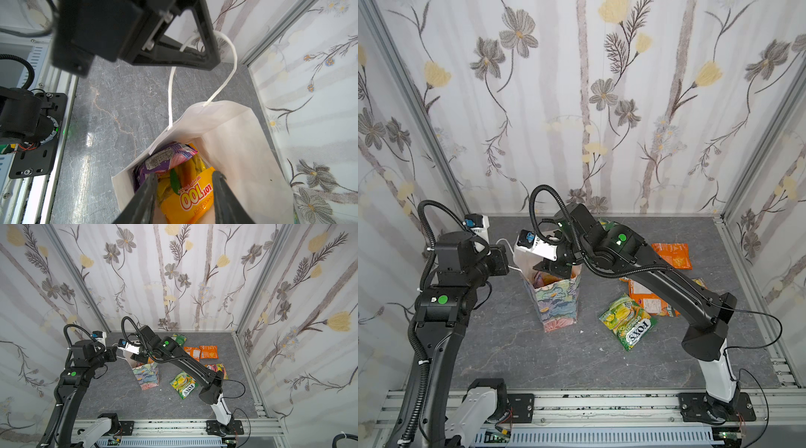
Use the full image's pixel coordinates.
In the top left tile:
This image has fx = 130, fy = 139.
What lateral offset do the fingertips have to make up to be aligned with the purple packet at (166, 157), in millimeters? 31 millimeters to the left.
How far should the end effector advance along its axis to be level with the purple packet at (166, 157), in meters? 0.123 meters.
